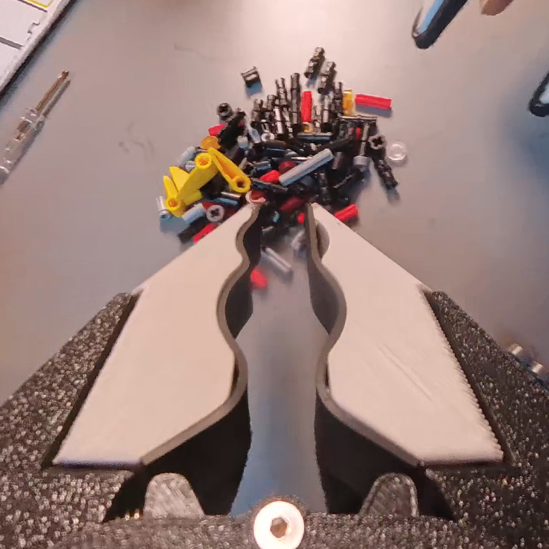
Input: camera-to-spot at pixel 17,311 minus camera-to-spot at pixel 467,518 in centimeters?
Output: 14.1
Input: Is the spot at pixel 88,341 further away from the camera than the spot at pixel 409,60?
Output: no
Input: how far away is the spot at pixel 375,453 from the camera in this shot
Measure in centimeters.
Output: 6.8
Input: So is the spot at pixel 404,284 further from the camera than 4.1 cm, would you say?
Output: yes
